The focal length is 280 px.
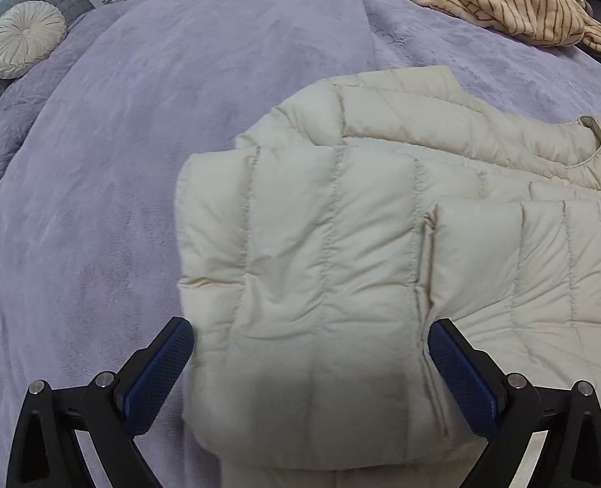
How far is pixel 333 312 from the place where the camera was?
0.119 m

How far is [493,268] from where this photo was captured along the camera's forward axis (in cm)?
10.4

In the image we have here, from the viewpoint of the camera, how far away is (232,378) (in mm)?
109

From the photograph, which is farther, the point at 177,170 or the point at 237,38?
the point at 237,38

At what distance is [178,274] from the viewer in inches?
5.96

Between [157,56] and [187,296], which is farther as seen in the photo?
[157,56]

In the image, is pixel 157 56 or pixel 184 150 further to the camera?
pixel 157 56

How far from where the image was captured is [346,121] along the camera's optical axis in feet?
0.487

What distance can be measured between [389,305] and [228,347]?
0.073 metres

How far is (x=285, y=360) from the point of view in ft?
0.367

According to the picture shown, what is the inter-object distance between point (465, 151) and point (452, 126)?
1.8 cm

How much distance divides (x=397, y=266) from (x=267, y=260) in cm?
6.0

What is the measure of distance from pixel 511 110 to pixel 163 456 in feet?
1.213

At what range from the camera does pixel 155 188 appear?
0.178m

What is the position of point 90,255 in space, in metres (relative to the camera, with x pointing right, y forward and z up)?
(-0.155, 0.164, -0.010)

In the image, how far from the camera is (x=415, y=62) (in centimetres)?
21.7

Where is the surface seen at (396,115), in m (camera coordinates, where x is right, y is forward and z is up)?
(0.056, 0.147, 0.076)

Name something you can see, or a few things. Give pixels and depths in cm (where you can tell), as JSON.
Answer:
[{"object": "cream quilted puffer jacket", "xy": [352, 246], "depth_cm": 12.9}, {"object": "lilac bedspread", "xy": [147, 155], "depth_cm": 19.2}, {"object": "round cream cushion", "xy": [23, 39]}, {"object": "tan striped garment", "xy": [502, 1]}]
